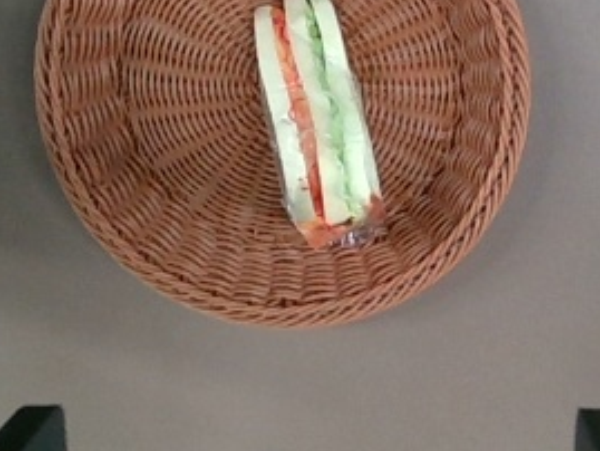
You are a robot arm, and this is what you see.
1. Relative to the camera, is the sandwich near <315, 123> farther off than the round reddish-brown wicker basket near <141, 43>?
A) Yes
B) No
B
